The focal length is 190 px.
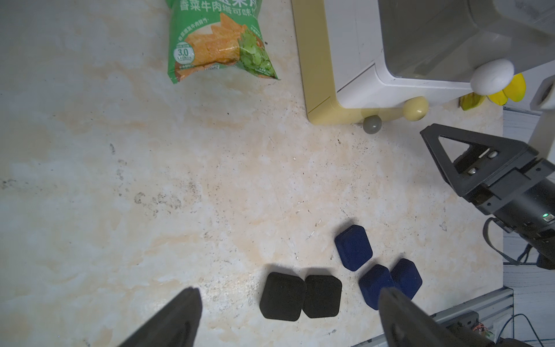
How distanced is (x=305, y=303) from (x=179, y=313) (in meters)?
0.254

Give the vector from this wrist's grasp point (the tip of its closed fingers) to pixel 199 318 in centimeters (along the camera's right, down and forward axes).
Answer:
(-4.1, 1.0, -0.3)

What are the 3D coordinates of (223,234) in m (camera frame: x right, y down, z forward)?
(-0.080, 0.064, 0.257)

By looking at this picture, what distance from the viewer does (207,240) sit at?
0.817ft

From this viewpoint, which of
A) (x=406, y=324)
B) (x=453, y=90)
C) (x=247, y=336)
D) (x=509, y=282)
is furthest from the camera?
(x=509, y=282)

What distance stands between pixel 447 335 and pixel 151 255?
265mm

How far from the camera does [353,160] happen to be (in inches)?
13.61

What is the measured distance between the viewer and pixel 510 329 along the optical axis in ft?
1.827

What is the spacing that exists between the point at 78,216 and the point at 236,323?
0.716ft

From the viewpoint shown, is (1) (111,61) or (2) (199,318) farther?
(1) (111,61)

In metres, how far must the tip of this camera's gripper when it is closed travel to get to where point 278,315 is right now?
0.208

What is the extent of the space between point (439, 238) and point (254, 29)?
0.529 meters

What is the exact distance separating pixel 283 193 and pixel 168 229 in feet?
0.506

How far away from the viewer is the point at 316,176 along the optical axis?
1.033 ft

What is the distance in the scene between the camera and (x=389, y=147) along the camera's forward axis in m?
0.382

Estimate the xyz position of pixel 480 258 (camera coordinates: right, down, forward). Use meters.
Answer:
(0.524, 0.185, 0.514)

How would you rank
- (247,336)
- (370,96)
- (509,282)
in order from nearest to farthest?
(370,96) < (247,336) < (509,282)

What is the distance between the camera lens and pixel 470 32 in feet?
0.411

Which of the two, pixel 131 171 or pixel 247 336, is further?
pixel 247 336

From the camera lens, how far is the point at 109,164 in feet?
0.691

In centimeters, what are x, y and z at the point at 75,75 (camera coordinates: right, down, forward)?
(-21.5, -10.5, 20.1)

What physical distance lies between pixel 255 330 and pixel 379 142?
14.25 inches

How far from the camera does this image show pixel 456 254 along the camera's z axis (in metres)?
0.469

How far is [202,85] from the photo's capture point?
248mm

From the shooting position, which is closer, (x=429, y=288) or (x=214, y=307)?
(x=214, y=307)

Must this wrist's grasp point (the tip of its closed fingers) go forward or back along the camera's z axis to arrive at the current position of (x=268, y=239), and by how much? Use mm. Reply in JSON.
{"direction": "forward", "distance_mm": 188}

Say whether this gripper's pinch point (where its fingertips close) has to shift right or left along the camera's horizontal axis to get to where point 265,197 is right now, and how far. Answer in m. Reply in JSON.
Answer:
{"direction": "left", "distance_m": 0.027}
